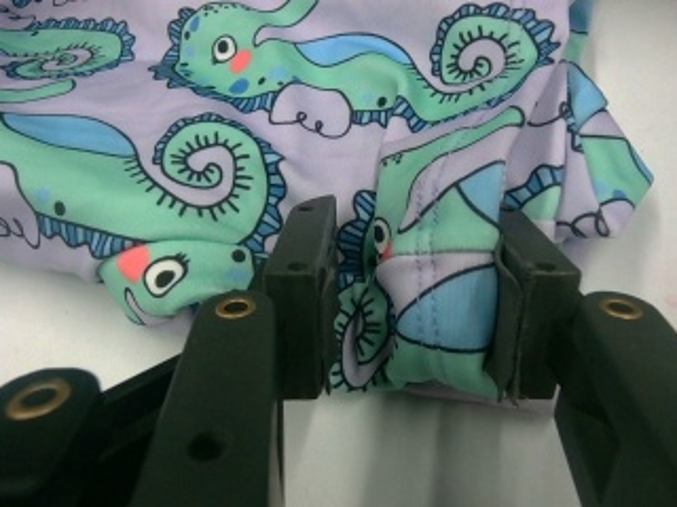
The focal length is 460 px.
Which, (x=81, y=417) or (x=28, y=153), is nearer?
(x=81, y=417)

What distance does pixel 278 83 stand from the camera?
0.13 meters

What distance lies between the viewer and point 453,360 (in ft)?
0.27

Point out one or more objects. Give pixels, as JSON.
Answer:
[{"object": "cloth", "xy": [240, 117]}]

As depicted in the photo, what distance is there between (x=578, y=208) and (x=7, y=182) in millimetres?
135

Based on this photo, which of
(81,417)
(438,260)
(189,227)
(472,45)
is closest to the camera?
(81,417)

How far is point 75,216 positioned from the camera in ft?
0.34

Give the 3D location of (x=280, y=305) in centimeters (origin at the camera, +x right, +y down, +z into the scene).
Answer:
(-0.9, 0.9, 7.7)

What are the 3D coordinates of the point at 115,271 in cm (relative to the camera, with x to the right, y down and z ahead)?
(-4.7, 0.4, 10.1)

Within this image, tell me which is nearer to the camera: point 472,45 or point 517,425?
point 517,425

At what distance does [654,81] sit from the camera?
0.13 metres

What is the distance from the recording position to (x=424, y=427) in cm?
9.7

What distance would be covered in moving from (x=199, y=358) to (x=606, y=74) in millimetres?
141

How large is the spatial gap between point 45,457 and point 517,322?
6.5 cm

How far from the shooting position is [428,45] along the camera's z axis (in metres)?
0.13

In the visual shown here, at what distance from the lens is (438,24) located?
0.420 feet

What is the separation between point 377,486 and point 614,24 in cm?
15.6

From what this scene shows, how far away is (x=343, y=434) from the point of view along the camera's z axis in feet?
0.33
